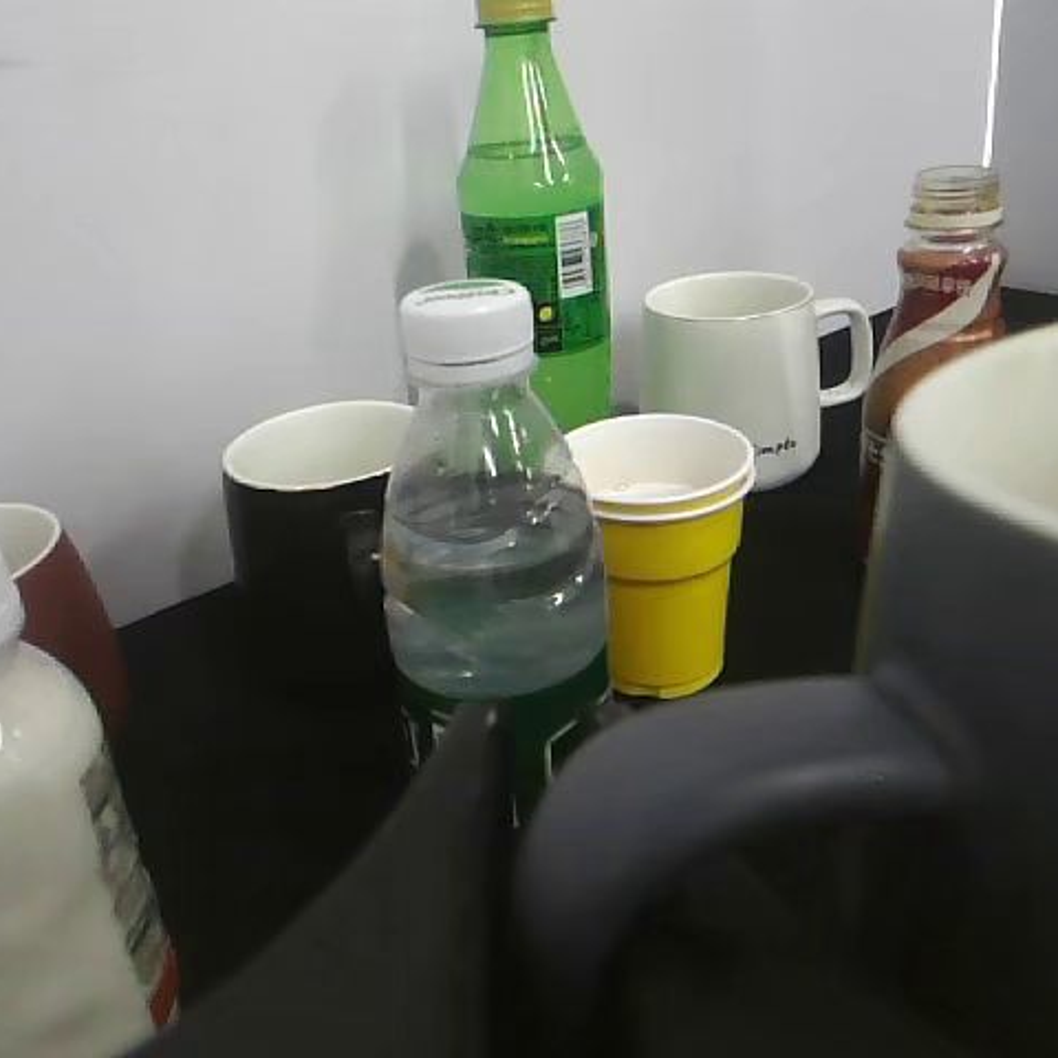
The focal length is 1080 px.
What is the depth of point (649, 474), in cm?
40.8
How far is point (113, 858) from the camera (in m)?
0.24
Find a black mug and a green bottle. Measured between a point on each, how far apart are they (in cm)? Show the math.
Black mug: at (322, 549), depth ≈ 36.9 cm
Green bottle: at (532, 177), depth ≈ 43.0 cm
Offset across the image ≈ 16.1 cm
Depth offset = 43.0 - 36.9 = 6.1 cm
Total distance = √(offset across the image² + depth offset²) = √(16.1² + 6.1²) = 17.2 cm
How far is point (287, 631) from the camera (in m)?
0.38
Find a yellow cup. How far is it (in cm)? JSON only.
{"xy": [671, 479], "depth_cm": 40.3}
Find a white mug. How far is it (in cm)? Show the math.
Pixel: (728, 336)
Opposite edges: (653, 290), (822, 406)
Span in the image = √((822 - 653)² + (406 - 290)²) = 205 px
Actual span ≈ 10.1 cm
Depth = focal length · actual span / span in the image = 1080 · 10.1 / 205 = 53.2 cm
